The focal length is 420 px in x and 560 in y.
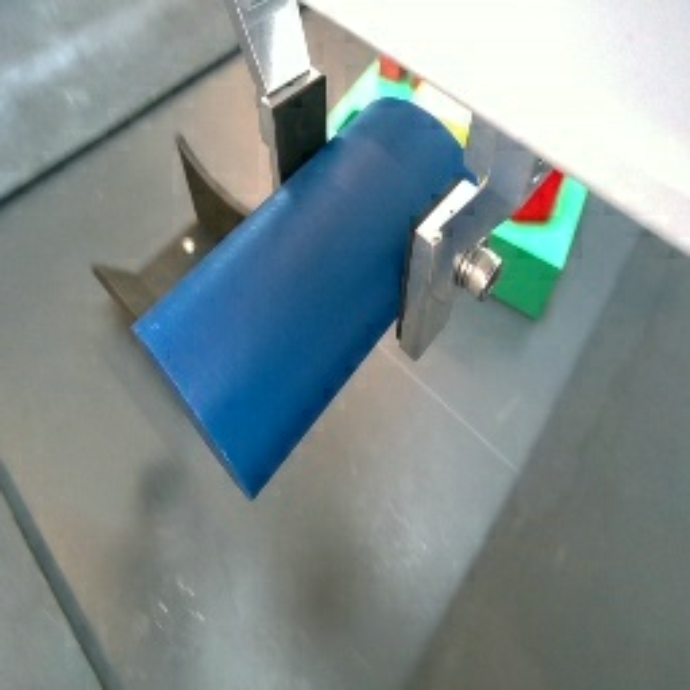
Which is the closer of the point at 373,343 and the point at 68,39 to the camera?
the point at 373,343

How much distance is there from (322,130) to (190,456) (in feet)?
0.743

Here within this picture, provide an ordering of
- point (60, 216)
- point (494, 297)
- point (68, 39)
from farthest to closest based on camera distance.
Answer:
1. point (68, 39)
2. point (60, 216)
3. point (494, 297)

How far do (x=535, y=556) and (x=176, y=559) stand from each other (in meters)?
0.221

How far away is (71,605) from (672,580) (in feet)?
1.081

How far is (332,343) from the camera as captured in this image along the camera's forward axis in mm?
111

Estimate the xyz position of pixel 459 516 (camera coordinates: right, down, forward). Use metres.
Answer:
(0.083, 0.087, 0.284)

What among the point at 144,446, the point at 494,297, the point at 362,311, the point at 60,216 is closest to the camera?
the point at 362,311

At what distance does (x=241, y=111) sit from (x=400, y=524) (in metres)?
0.399

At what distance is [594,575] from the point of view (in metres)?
0.209

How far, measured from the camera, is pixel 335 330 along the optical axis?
4.37 inches

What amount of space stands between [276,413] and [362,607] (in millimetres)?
193

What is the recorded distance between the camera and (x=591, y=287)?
1.217 ft

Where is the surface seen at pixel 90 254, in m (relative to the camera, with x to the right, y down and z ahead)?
(-0.234, -0.064, 0.396)

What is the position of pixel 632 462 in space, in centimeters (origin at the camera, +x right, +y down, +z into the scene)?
(16.9, 5.1, 23.9)

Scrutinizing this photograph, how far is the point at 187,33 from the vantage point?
1.699ft

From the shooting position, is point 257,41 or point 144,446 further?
point 144,446

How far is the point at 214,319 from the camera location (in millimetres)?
105

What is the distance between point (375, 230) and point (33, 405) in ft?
1.080

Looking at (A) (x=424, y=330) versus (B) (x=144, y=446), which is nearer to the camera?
(A) (x=424, y=330)

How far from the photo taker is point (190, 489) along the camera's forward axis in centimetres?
29.5

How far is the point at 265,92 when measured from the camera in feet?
0.414

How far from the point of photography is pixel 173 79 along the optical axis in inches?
20.02
